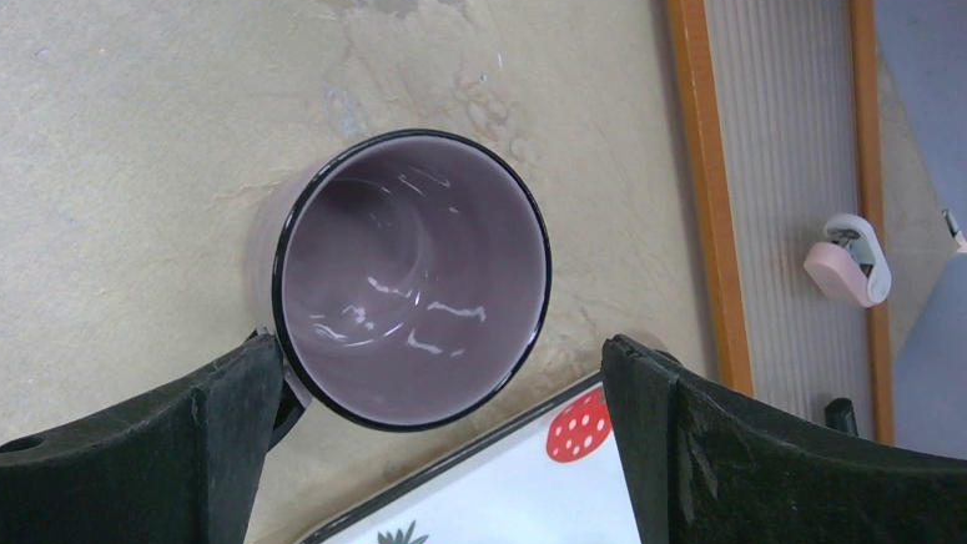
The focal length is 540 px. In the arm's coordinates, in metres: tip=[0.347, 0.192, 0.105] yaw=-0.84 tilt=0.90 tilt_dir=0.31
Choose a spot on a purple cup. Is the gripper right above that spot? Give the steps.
Purple cup: at (399, 255)
Going straight down, the gripper lands at: (353, 310)
Offset right in the image: about 0.019 m
Offset up in the image: about 0.023 m
Image right, in the arm's axes = (cos(yaw), sin(yaw)) = (cos(-0.84), sin(-0.84)) = (0.667, -0.745)
Image up, in the arm's axes = (-sin(yaw), cos(yaw)) = (0.745, 0.667)
Move = offset right * image right + offset up * image up = 0.019 * (0.667, -0.745) + 0.023 * (0.745, 0.667) = (0.030, 0.001) m
New position = tip + move = (0.347, 0.192) + (0.030, 0.001) = (0.377, 0.193) m
Length of the move = sqrt(0.030^2 + 0.001^2) = 0.030 m
Lined up (within 0.02 m)? 0.030 >= 0.02, so no
